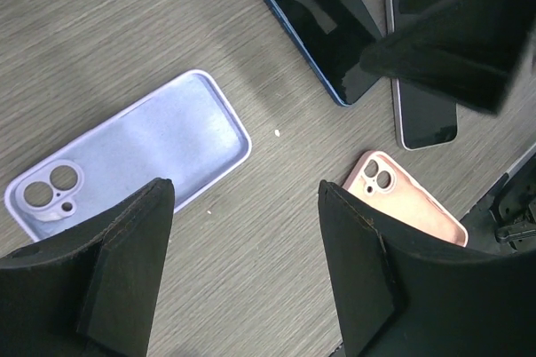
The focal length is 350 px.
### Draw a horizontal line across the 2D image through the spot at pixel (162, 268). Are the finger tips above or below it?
above

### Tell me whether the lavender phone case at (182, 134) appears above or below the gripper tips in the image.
above

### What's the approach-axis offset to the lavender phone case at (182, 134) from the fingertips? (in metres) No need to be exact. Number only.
0.08

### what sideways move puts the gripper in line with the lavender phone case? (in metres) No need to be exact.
0.05 to the left

